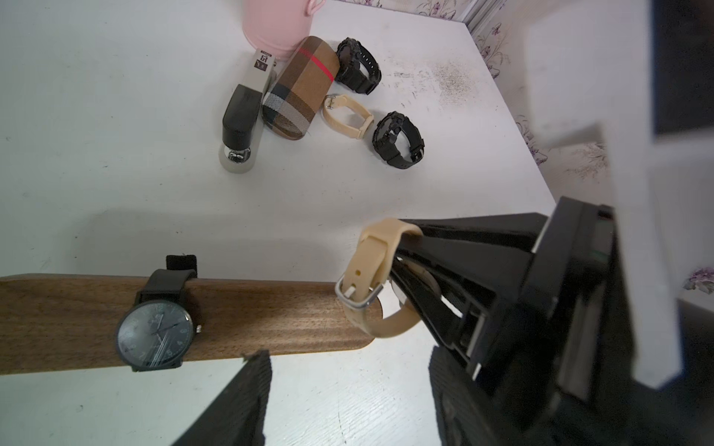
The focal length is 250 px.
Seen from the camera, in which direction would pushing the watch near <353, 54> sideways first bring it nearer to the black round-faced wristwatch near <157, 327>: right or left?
Left.
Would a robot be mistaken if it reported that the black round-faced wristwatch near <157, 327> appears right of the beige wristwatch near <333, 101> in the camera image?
Yes.
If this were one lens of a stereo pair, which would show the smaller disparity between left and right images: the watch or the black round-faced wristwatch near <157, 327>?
The watch.
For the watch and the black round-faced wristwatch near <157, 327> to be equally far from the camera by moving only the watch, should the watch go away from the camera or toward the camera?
Toward the camera.
